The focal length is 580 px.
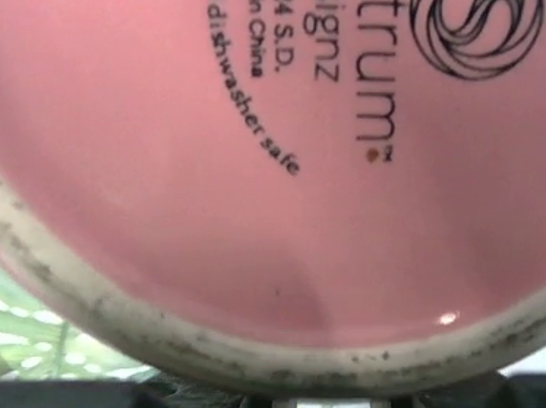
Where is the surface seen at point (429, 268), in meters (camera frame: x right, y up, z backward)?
(0.019, -0.008, -0.067)

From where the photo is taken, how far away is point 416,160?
6.6cm

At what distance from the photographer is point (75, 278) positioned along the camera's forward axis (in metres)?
0.07

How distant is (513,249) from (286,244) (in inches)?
1.06

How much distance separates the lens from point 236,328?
0.07 meters

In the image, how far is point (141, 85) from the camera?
69mm

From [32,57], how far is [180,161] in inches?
0.80

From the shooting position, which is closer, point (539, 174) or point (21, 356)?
point (539, 174)

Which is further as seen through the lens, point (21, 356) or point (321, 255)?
point (21, 356)

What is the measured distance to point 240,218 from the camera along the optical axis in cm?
7.0

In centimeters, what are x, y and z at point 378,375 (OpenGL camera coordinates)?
(1.3, -2.1, -7.0)

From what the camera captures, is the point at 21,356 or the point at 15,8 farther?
the point at 21,356

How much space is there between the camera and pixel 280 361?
0.07 meters

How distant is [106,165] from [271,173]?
0.02 metres

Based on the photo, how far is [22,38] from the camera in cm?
6.9

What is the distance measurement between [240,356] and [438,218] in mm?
29

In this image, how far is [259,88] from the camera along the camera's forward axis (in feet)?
0.22

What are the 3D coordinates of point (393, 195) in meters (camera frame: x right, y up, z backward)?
(0.014, 0.001, -0.067)

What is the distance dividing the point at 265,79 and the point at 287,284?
24mm

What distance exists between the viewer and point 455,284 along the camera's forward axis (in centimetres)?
6.6

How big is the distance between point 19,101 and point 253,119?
1.08 inches
